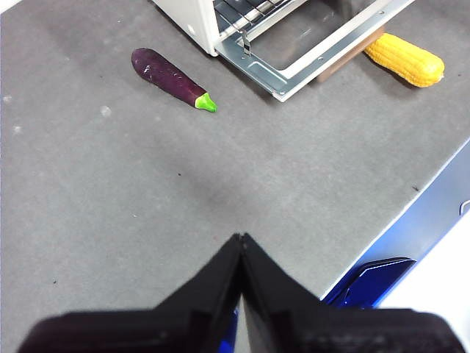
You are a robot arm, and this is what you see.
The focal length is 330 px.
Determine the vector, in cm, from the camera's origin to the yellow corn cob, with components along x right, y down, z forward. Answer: (24.5, -16.2, 47.4)
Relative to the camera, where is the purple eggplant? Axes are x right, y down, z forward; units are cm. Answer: (-14.0, -17.5, 52.5)
